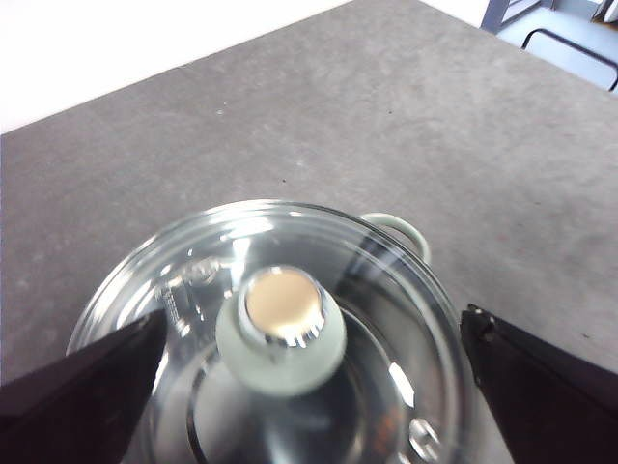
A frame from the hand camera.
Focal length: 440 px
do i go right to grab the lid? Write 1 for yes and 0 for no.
1
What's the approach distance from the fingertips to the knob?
Along the tool axis, the knob sits beyond the tool tip by 7.6 cm.
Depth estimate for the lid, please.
In camera coordinates, the lid has a depth of 33.6 cm.
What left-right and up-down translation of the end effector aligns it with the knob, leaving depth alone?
The gripper is lined up with the knob once it moves 1.8 cm left and 5.1 cm down.
